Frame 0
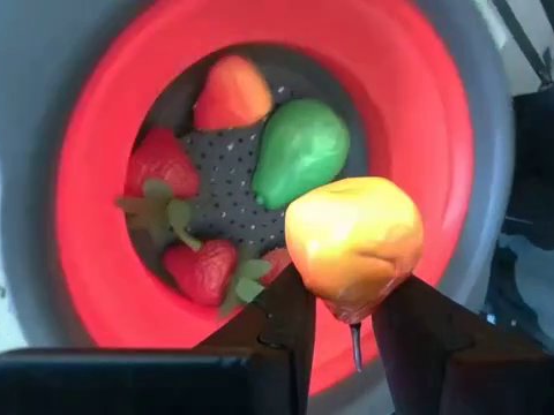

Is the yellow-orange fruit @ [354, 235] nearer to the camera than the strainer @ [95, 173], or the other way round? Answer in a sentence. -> Between the strainer @ [95, 173] and the yellow-orange fruit @ [354, 235], the one that comes first in depth is the yellow-orange fruit.
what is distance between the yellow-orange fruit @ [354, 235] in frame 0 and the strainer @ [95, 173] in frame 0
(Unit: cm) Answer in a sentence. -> The estimated distance from the strainer @ [95, 173] in frame 0 to the yellow-orange fruit @ [354, 235] in frame 0 is 9.4 centimeters.
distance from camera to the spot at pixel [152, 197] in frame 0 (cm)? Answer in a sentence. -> The camera's distance to the spot at pixel [152, 197] in frame 0 comes out to 15.6 centimeters.
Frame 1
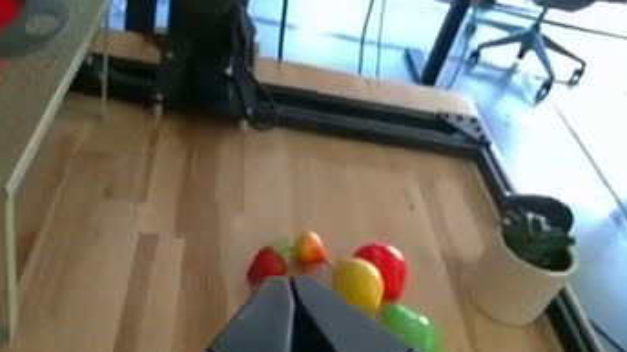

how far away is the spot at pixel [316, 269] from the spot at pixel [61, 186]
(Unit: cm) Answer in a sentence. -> A straight line from the spot at pixel [61, 186] to the spot at pixel [316, 269] would be 26.3 centimeters long.
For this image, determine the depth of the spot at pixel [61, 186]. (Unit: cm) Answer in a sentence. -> The spot at pixel [61, 186] lies at roughly 55.9 centimeters from the camera.
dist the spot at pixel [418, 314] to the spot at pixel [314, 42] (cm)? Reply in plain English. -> Straight-line distance, the spot at pixel [418, 314] to the spot at pixel [314, 42]: 257.4 centimeters.
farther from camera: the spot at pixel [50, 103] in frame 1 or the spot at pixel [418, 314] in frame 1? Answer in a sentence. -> Out of the spot at pixel [50, 103] in frame 1 and the spot at pixel [418, 314] in frame 1, the one further from the camera is the spot at pixel [418, 314] in frame 1.
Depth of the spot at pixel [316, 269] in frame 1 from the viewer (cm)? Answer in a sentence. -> The depth at the spot at pixel [316, 269] in frame 1 is 56.2 centimeters.
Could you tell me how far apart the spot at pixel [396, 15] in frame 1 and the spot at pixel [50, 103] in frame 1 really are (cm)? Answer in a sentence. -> The straight-line distance between the spot at pixel [396, 15] in frame 1 and the spot at pixel [50, 103] in frame 1 is 327.2 centimeters.
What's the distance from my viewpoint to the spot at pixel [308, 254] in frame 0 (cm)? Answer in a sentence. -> The spot at pixel [308, 254] in frame 0 has a depth from the camera of 7.3 centimeters.
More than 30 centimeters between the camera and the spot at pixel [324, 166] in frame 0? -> nope
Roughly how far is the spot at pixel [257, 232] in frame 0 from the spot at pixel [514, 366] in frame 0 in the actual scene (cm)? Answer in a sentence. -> The spot at pixel [257, 232] in frame 0 and the spot at pixel [514, 366] in frame 0 sit about 18.2 centimeters from each other.
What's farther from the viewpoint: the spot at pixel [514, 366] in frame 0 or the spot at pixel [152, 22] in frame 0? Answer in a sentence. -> Of the two, the spot at pixel [514, 366] in frame 0 and the spot at pixel [152, 22] in frame 0, the farther is the spot at pixel [152, 22] in frame 0.
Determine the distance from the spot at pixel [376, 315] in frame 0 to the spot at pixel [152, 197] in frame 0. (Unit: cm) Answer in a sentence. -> The direct distance between the spot at pixel [376, 315] in frame 0 and the spot at pixel [152, 197] in frame 0 works out to 10.5 centimeters.
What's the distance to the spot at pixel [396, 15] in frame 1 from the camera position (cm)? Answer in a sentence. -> The spot at pixel [396, 15] in frame 1 is at a depth of 349.6 centimeters.
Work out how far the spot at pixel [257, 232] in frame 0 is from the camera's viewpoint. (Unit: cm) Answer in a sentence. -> The depth at the spot at pixel [257, 232] in frame 0 is 21.7 centimeters.
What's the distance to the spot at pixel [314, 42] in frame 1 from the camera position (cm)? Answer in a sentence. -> In camera coordinates, the spot at pixel [314, 42] in frame 1 has a depth of 300.5 centimeters.
